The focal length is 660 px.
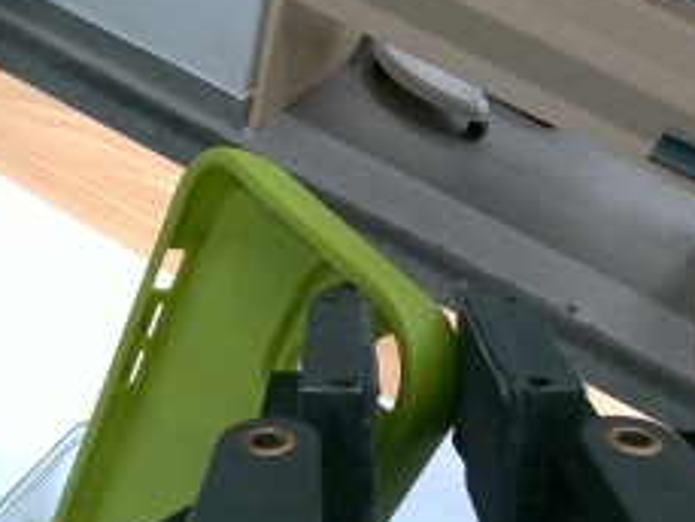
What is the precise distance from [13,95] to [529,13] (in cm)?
98.5

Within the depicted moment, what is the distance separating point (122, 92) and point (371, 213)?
65.8 cm

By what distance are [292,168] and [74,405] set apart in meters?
1.315

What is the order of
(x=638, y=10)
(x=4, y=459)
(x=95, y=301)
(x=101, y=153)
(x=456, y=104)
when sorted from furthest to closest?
(x=456, y=104), (x=638, y=10), (x=101, y=153), (x=95, y=301), (x=4, y=459)

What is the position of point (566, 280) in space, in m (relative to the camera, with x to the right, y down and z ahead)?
(0.500, 0.046, 1.500)

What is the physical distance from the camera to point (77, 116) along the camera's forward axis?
42.2 cm

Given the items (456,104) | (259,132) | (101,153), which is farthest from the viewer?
(456,104)

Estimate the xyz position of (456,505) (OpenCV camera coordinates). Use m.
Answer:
(0.045, 0.100, 0.264)

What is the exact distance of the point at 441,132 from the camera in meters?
1.845

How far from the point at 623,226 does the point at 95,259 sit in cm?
167.0

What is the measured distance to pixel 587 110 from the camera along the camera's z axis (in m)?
1.226

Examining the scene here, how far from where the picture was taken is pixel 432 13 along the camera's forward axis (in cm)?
126.4

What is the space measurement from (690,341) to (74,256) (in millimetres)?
1477

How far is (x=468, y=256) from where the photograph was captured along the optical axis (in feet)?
4.834

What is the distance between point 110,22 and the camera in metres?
1.578

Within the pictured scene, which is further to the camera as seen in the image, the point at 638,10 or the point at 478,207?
the point at 478,207

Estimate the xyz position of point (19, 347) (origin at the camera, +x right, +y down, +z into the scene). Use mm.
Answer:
(-132, 35, 265)

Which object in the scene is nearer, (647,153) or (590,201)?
(647,153)

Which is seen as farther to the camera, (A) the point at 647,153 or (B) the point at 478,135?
(B) the point at 478,135

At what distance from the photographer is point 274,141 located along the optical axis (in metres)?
1.600

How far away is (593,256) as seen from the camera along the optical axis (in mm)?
1604

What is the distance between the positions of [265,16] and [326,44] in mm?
344

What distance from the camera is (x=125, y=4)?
1.528m
